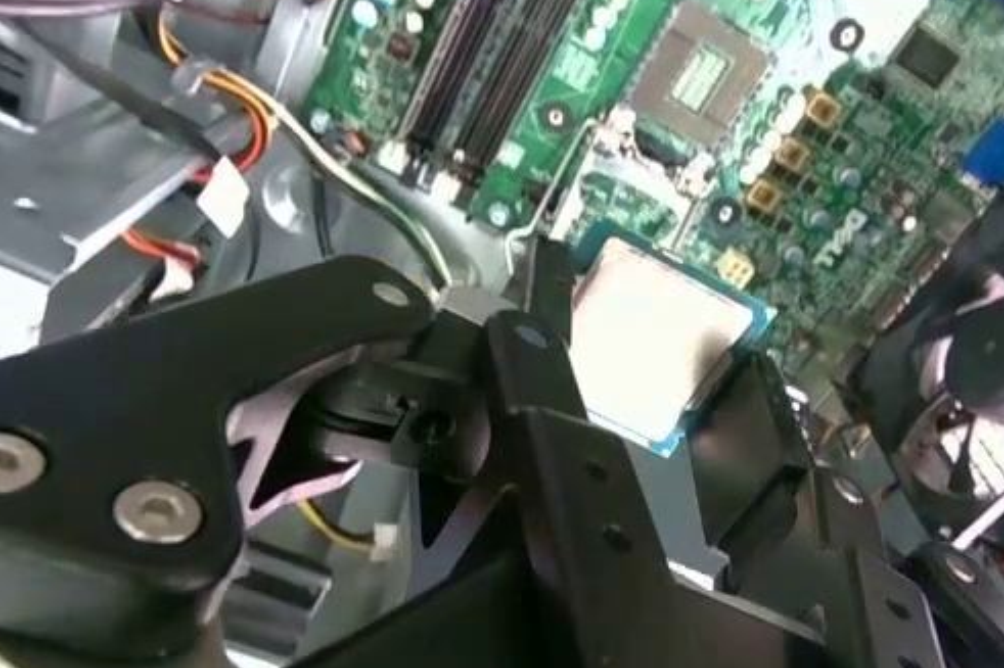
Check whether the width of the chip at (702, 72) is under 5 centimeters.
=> yep
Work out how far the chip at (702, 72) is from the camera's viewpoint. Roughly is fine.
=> about 28 centimeters
